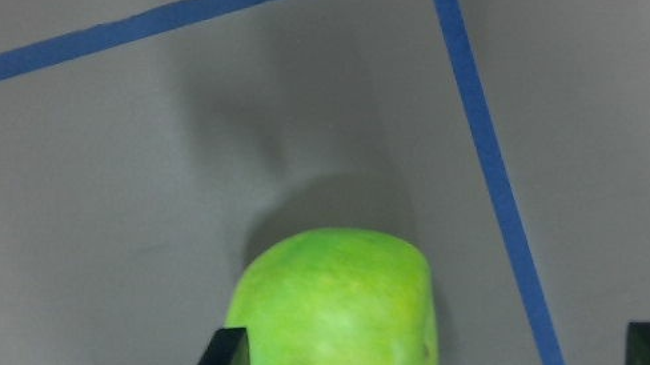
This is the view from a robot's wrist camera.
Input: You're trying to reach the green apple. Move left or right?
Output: left
